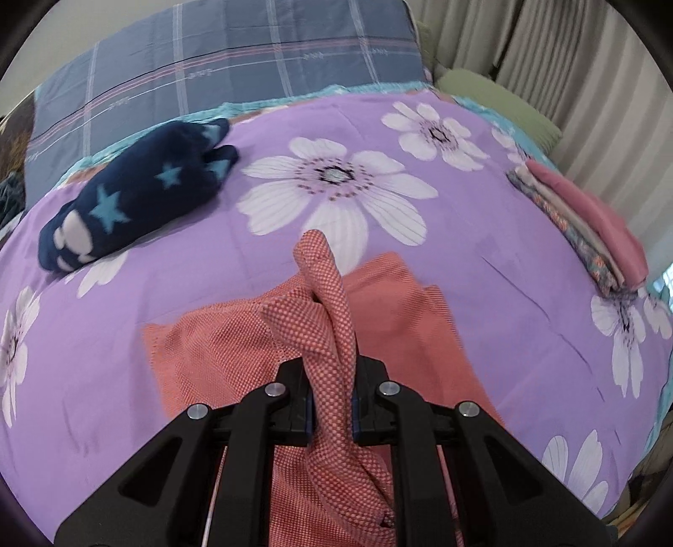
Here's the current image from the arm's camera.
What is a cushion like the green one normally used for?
Resting or leaning on comfortably
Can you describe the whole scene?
A black gripper holds a bunched fold of salmon-coloured cloth above a purple, flower-patterned bedspread. A dark blue bundle with light stars lies at the upper left, and folded fabrics sit at the right edge. Behind them are a blue checked fabric, a green cushion and pale grey vertical folds that look like curtains.
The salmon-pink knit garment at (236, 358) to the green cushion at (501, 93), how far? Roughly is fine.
1113 mm
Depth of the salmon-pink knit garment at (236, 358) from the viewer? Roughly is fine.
125 mm
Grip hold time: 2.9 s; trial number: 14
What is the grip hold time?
The grip hold time is 2.9 s.
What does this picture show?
A black two-fingered gripper is pinching up a salmon-coloured piece of fabric from a purple bedspread with white flowers.
